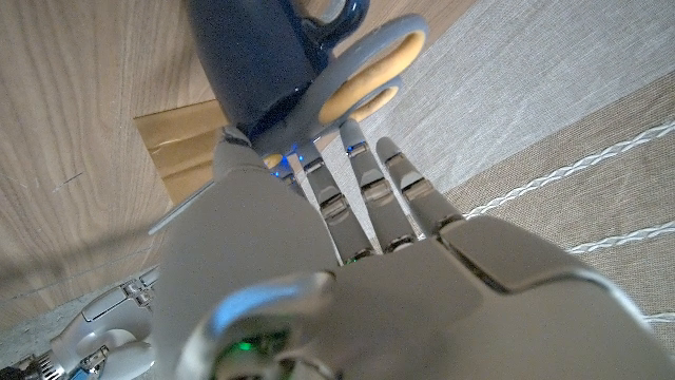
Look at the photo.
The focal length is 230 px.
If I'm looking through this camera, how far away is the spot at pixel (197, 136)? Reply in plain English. In this image, the depth of the spot at pixel (197, 136) is roughly 237mm.
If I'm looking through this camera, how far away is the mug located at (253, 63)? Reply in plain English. In this image, the depth of the mug located at (253, 63) is roughly 130mm.
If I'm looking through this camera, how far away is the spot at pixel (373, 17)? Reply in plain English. In this image, the depth of the spot at pixel (373, 17) is roughly 272mm.
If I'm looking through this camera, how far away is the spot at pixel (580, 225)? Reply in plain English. In this image, the depth of the spot at pixel (580, 225) is roughly 347mm.
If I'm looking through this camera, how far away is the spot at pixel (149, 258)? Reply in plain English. In this image, the depth of the spot at pixel (149, 258) is roughly 650mm.
